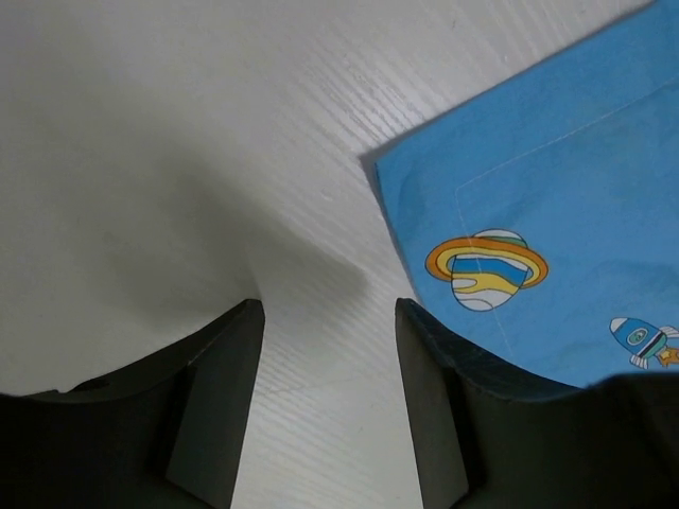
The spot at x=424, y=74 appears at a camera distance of 13.7 cm.
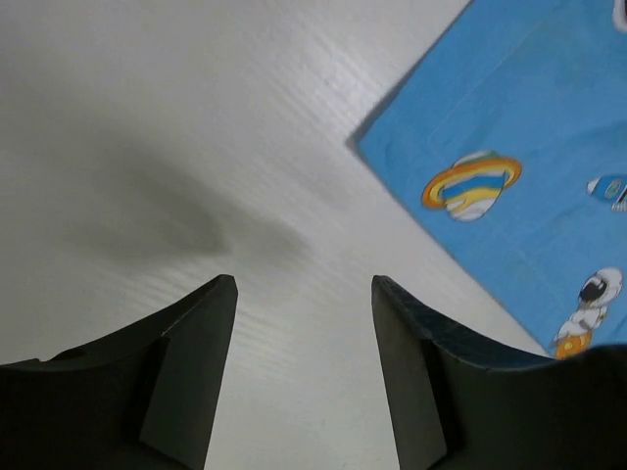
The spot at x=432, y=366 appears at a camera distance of 7.3 cm.
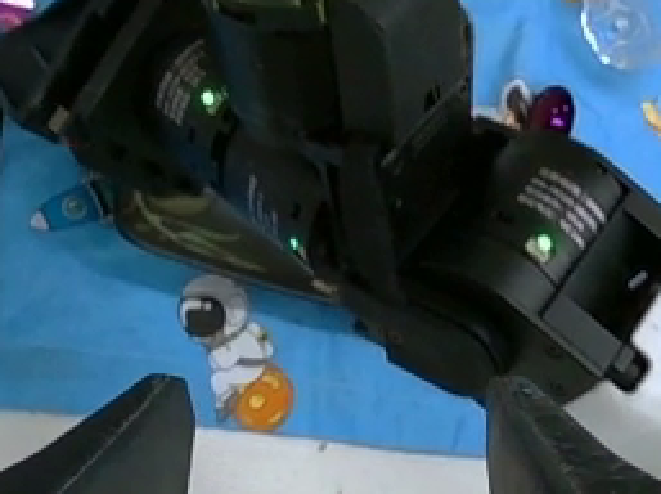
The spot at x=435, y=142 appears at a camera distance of 30.7 cm.
